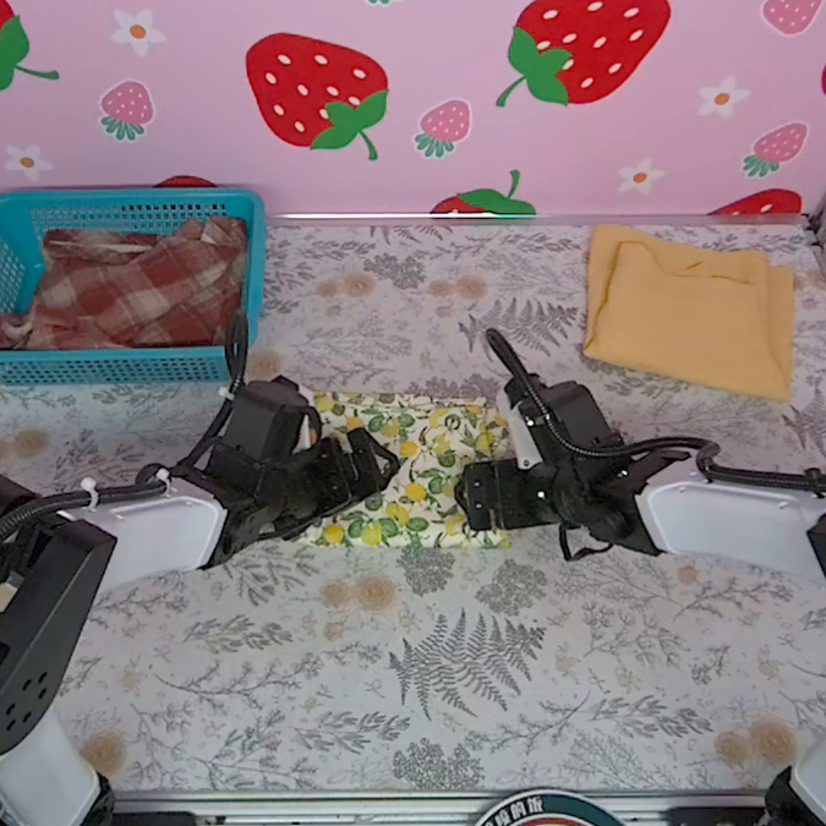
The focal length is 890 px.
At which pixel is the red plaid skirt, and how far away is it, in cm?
(173, 288), 110.7 cm
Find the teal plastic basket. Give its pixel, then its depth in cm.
(5, 251), 113.4 cm
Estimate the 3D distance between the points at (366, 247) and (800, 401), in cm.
57.1
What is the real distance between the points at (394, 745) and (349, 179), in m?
0.693
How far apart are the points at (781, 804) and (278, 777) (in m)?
0.414
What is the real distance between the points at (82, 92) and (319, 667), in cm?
73.7
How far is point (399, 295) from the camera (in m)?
1.166
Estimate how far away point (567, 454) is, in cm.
75.3
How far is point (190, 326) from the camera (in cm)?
108.5
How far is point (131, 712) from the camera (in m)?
0.837
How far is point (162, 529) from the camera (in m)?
0.613
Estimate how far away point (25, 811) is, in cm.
59.5
